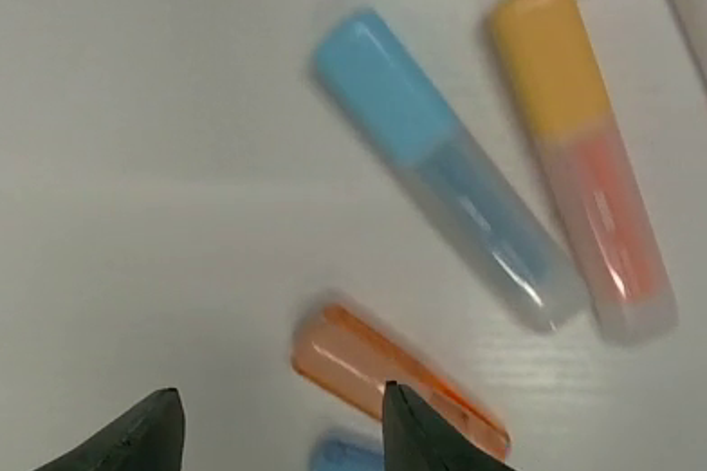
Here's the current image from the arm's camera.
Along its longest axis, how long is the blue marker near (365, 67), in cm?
11.7
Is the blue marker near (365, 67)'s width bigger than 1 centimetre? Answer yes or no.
yes
